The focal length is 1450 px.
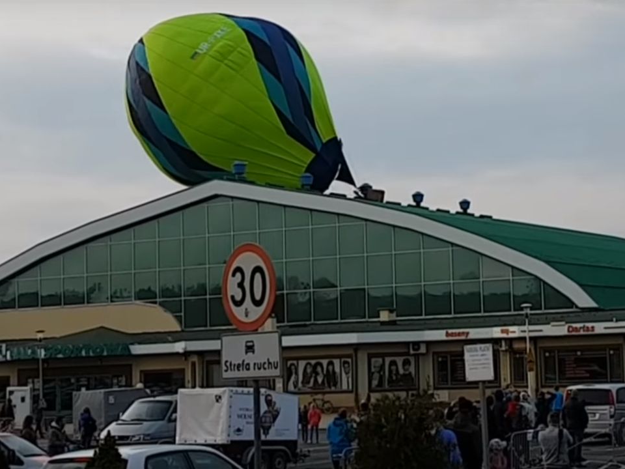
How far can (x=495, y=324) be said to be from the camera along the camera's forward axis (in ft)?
181

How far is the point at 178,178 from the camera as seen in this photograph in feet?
227

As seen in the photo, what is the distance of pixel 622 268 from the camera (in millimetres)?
63050

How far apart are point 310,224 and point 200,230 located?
5.39 meters

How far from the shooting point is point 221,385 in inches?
2256

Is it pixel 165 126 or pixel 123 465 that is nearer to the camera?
pixel 123 465

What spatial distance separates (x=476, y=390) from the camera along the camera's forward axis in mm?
53475

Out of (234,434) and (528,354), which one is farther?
(528,354)

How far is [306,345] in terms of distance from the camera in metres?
57.3

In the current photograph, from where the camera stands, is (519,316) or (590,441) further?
(519,316)

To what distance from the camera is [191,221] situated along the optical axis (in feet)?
209

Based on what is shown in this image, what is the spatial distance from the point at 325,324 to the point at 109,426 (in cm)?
2469

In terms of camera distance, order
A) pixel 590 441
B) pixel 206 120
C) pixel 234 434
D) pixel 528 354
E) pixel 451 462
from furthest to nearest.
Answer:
1. pixel 206 120
2. pixel 528 354
3. pixel 590 441
4. pixel 234 434
5. pixel 451 462

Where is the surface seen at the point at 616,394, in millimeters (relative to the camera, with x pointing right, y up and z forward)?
(8295, -4357, 39407)

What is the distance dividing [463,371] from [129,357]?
15141 millimetres

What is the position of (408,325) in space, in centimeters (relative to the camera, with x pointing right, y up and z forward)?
(379, -358, 5723)

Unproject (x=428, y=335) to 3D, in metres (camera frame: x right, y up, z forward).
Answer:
(4.42, -3.83, 55.21)

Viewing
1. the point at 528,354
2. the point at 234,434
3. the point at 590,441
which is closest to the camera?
the point at 234,434

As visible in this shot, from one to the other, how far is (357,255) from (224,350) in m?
47.3

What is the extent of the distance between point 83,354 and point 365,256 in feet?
41.4

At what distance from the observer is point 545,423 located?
3977 centimetres

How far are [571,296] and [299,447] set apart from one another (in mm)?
17031

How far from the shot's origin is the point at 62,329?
6622 cm
